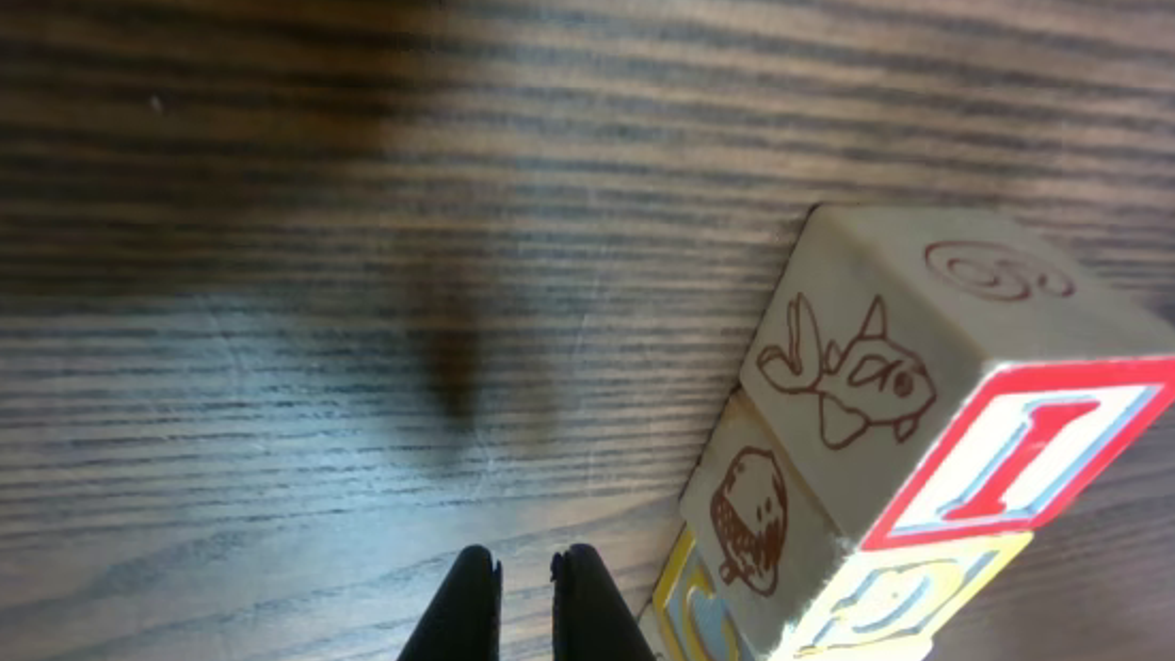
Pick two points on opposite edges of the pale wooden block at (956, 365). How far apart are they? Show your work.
Physical size ≈ 4.3 cm
Edge pixels: (845, 531), (1042, 239)
Size in pixels = √((1042 − 845)² + (531 − 239)²) = 352 px
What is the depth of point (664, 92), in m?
0.07
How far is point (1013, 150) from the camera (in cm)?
8.7
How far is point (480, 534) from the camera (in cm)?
11.4
